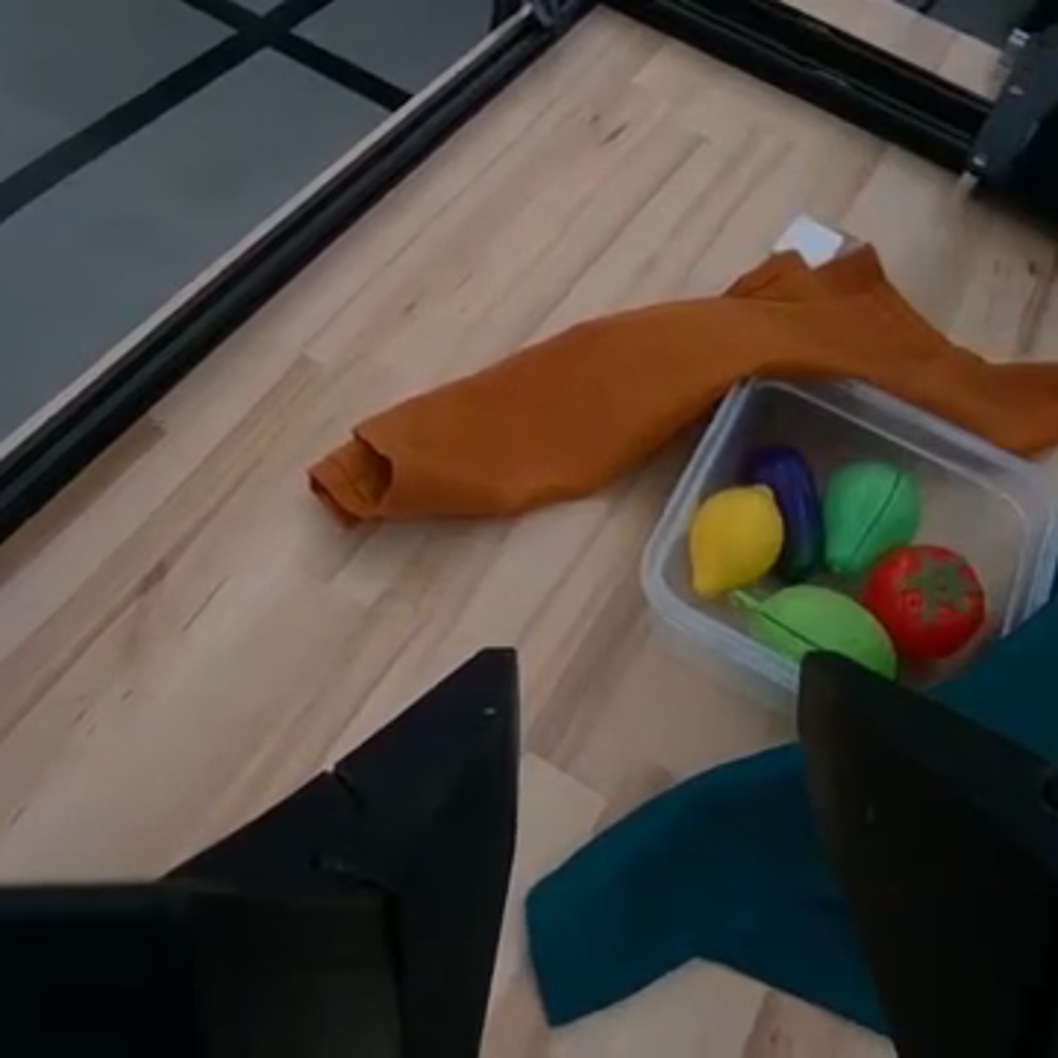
Operator: The red tomato width?
Robot: 5.2 cm.
Operator: Where along the depth axis is the red tomato, counting from the camera?
Robot: 44.0 cm.
Operator: How far is it from the orange cloth seen at column 506, row 442 over to the red tomato seen at column 927, row 603?
Robot: 22.1 cm.
